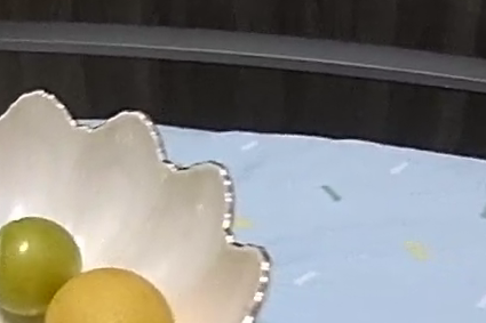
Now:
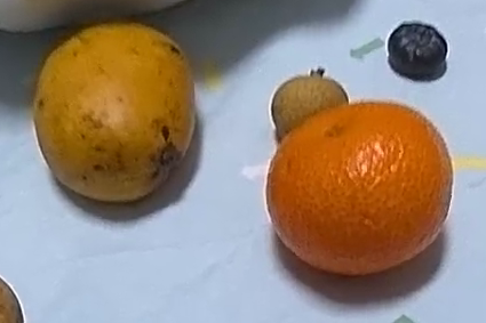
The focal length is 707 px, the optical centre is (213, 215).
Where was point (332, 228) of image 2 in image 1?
out of view
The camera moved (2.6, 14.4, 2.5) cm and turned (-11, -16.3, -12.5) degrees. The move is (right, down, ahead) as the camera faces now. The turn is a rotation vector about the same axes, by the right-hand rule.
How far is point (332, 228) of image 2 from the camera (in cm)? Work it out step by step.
Match in image 1: out of view, so can't triangulate
Depth ≈ 16.0 cm
